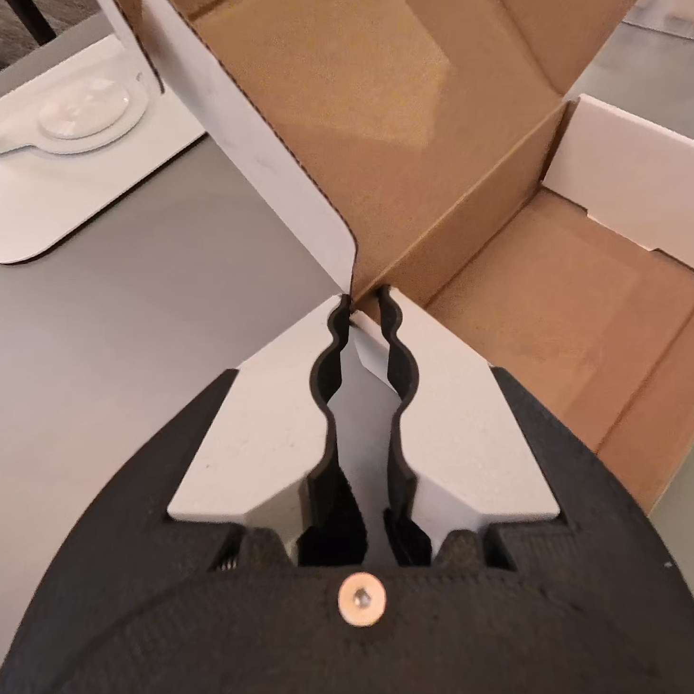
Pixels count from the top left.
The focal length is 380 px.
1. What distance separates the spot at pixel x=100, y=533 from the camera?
2.5 inches
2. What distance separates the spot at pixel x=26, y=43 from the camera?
72.1 inches
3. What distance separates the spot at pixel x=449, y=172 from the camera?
6.0 inches
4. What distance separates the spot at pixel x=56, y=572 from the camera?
2.3 inches
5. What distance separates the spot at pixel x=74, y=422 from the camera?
7.6 inches
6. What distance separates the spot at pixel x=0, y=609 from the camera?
6.4 inches
